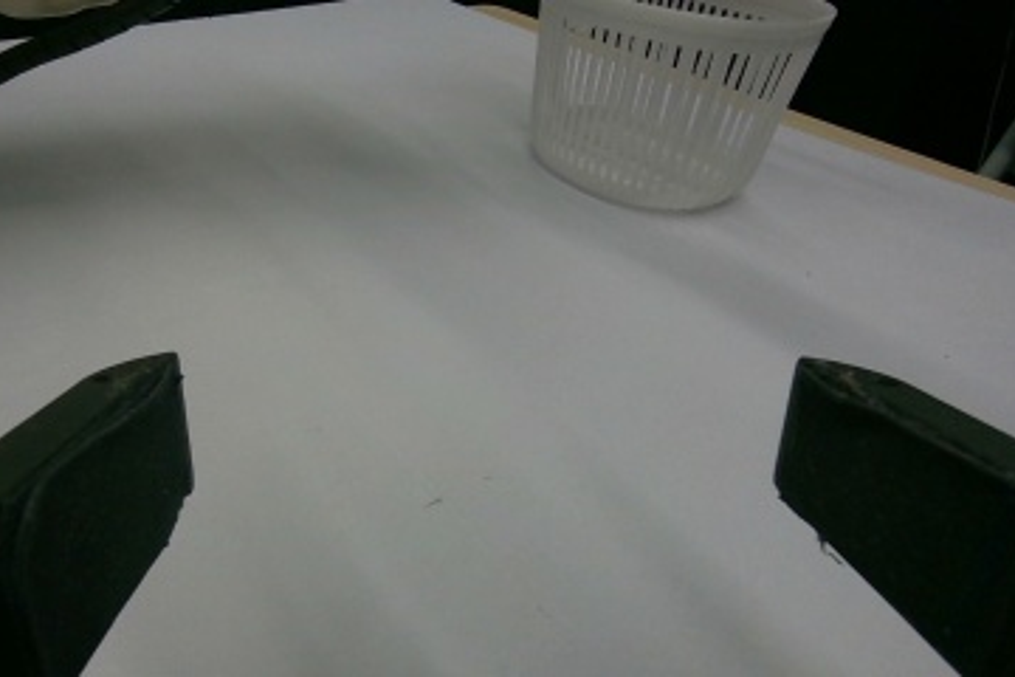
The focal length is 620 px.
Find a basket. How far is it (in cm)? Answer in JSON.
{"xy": [666, 74], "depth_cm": 27.4}
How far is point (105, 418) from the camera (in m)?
0.070
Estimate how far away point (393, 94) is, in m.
0.441
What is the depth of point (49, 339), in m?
0.230
